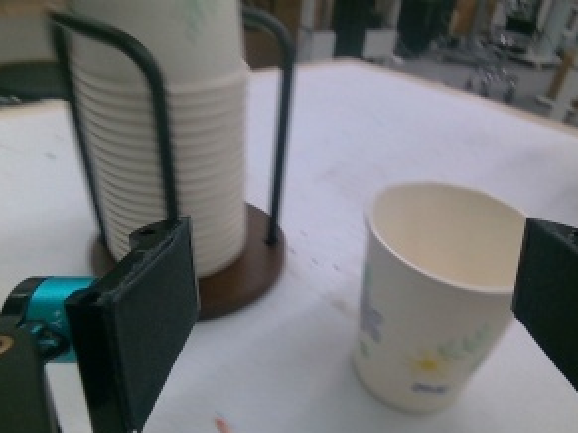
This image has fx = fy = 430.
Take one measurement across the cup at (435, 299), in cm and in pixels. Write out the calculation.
Physical size ≈ 9.9 cm
Endpoints: (421, 411), (450, 185)
Size in the image = √((450 - 421)² + (411 - 185)²) = 228 px
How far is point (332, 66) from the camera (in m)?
0.681
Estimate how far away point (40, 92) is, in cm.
100.0
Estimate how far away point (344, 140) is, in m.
0.432
